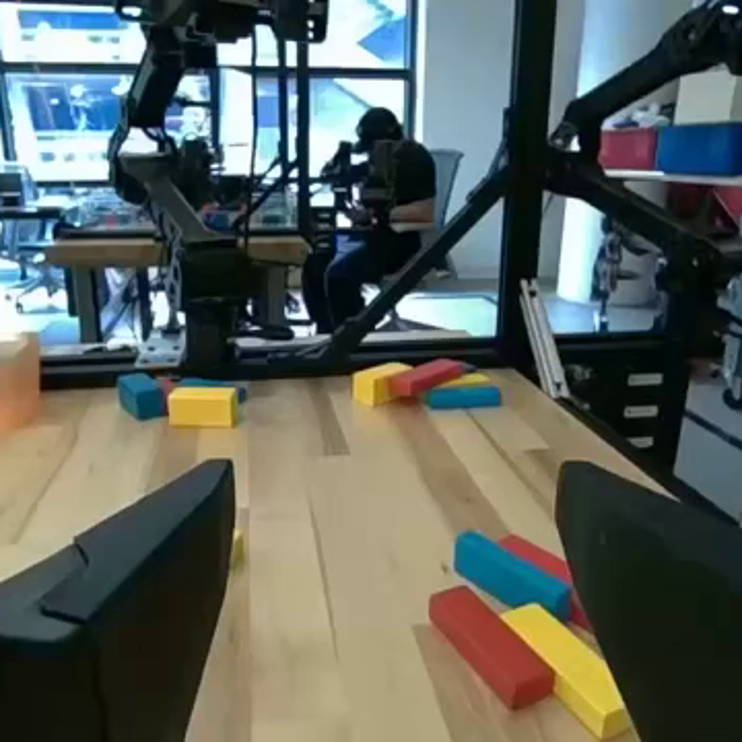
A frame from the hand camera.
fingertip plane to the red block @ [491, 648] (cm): 16.4
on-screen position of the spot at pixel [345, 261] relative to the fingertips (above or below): above
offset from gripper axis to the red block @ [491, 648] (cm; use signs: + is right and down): (+6.3, +17.9)
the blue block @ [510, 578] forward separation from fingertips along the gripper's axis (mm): 218
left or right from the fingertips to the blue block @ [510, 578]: right
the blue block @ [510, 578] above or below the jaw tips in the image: below
